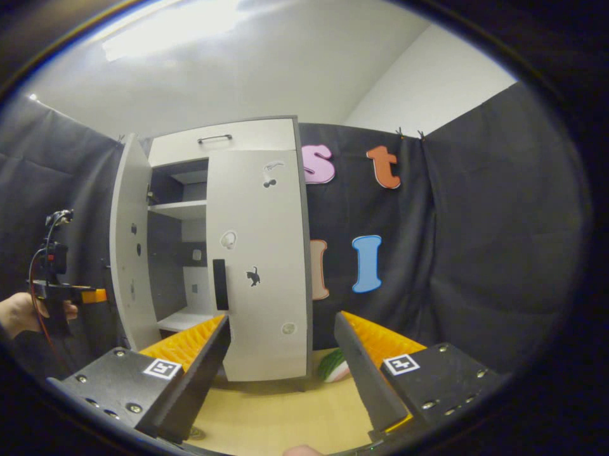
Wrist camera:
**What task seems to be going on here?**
Grippers are being used around a white cabinet with an open door, perhaps to open or close it.

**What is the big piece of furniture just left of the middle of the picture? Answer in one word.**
Cabinet

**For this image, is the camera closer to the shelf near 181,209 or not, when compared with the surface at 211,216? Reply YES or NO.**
NO

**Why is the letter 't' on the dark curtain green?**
It isn't green; it's orange-red.

